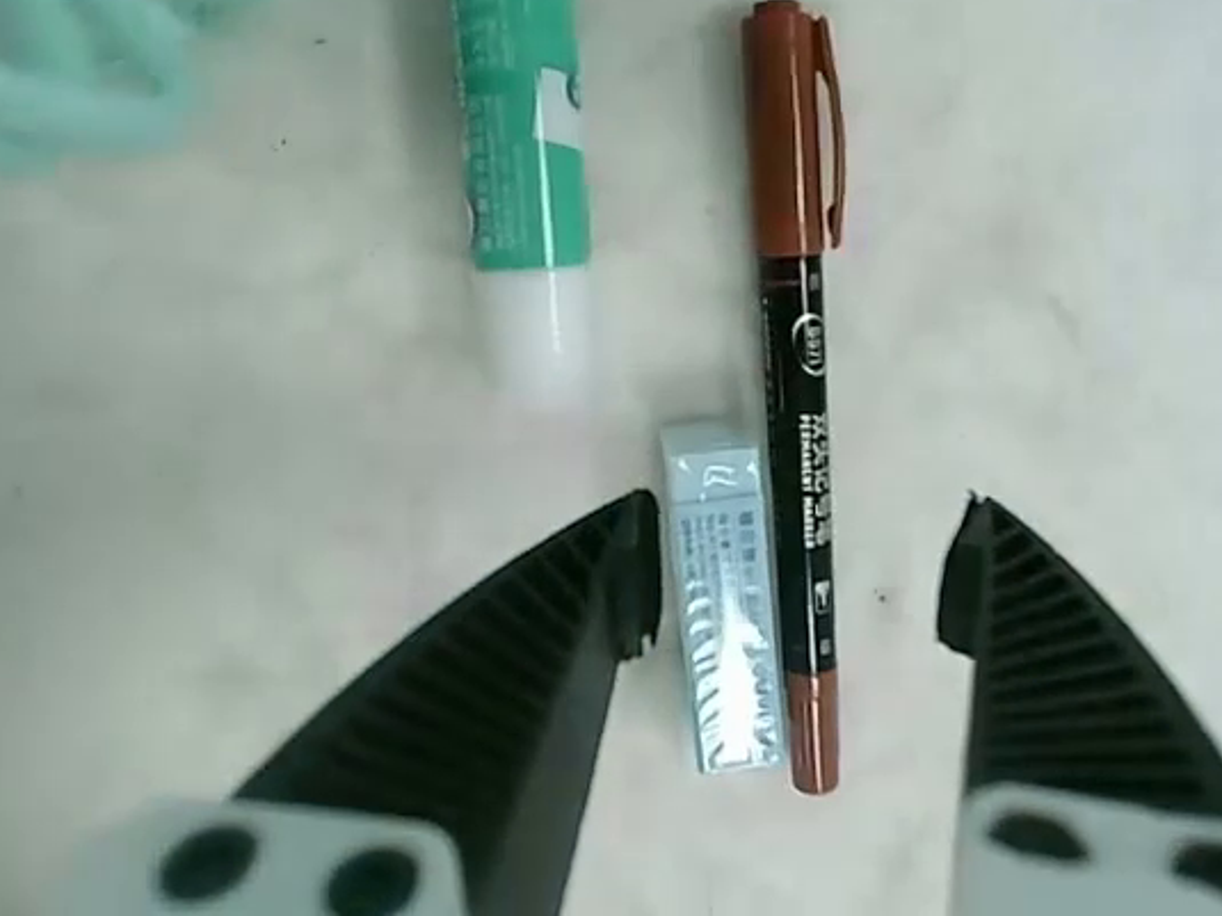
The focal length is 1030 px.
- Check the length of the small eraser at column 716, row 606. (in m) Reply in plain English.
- From one end to the other, the small eraser at column 716, row 606 is roughly 0.061 meters.
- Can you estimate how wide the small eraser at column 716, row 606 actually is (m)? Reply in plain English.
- The real width of the small eraser at column 716, row 606 is roughly 0.016 meters.
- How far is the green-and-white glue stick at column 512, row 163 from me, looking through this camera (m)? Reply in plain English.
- The green-and-white glue stick at column 512, row 163 is at a depth of 0.160 meters.
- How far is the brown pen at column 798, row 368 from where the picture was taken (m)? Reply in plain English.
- The camera is separated from the brown pen at column 798, row 368 by 0.178 meters.
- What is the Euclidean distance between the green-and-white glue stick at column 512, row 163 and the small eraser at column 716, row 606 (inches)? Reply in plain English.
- The green-and-white glue stick at column 512, row 163 and the small eraser at column 716, row 606 are 3.2 inches apart.
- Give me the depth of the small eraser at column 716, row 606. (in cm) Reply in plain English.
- The small eraser at column 716, row 606 appears at a camera distance of 17.7 centimeters.
